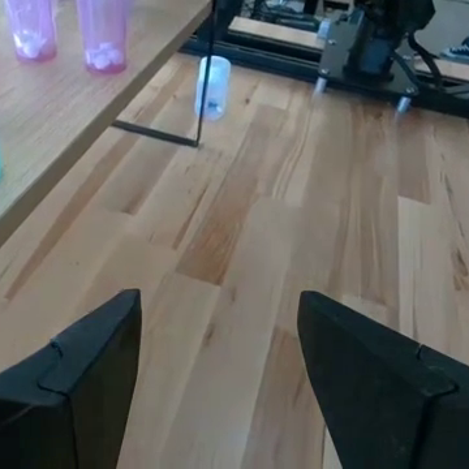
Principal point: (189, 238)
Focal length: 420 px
Please determine the vector pointing from the gripper's fingertips to the pink bottle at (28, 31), with components in centimeters along the camera axes (x right, y down, z forward).
-9.6, -12.9, 11.5
